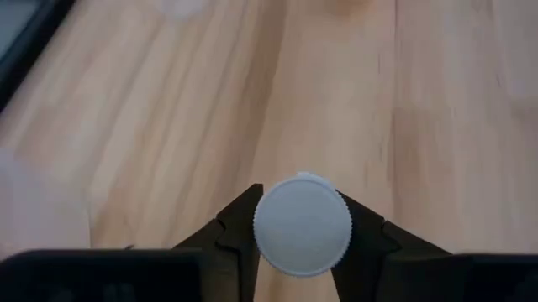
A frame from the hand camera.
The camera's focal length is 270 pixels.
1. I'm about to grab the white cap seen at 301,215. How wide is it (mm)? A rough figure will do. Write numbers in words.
twenty-seven millimetres
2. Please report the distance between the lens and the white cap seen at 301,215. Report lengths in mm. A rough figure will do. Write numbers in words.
seventy-four millimetres
